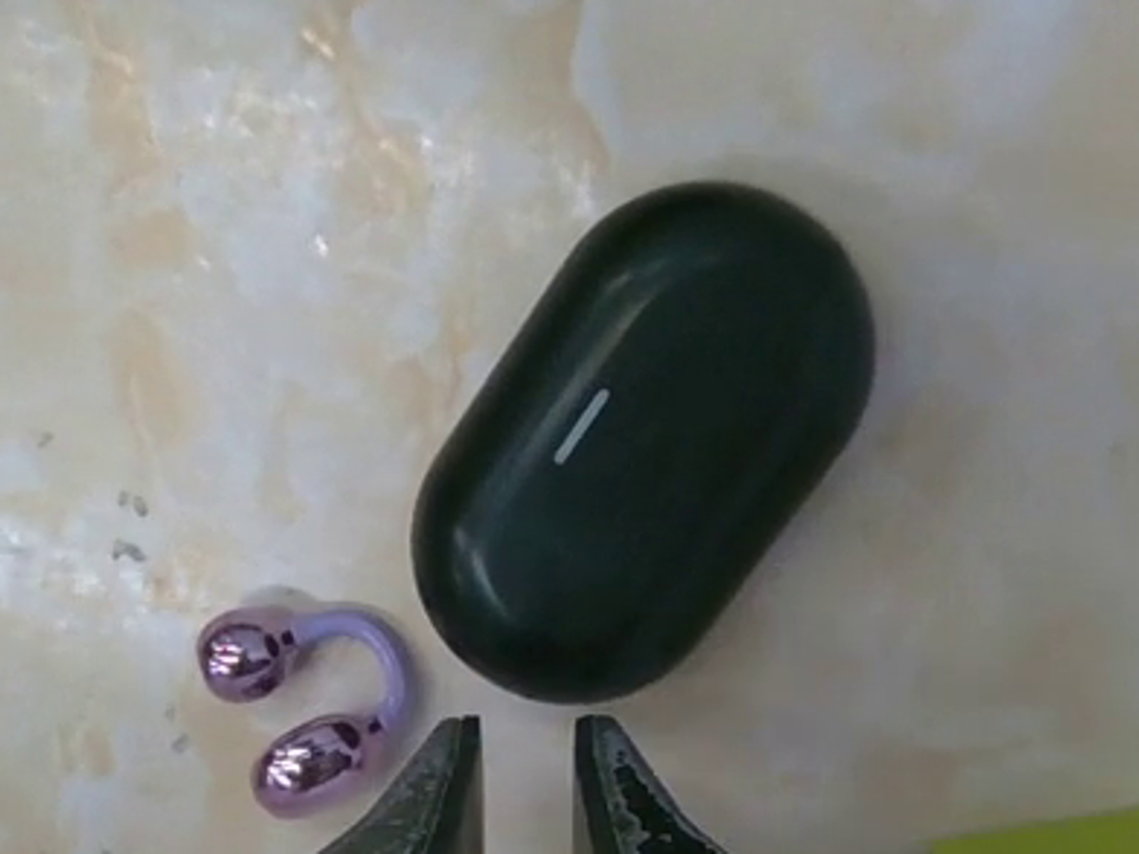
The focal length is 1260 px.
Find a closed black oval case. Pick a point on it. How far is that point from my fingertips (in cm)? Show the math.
Where the fingertips would meet: at (528, 749), depth ≈ 14.9 cm
Closed black oval case: at (646, 434), depth ≈ 14.1 cm
Ahead = object depth - fingertip depth = 14.1 - 14.9 = -0.8 cm
Right of the fingertips ≈ 1.3 cm
Down from the fingertips ≈ -3.6 cm
Straight-line distance = sqrt(ahead^2 + right^2 + down^2) = sqrt((-0.8)^2 + 1.3^2 + (-3.6)^2) = 3.9 cm
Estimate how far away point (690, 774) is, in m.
0.17
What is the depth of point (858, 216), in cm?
15.7
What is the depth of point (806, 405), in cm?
14.1
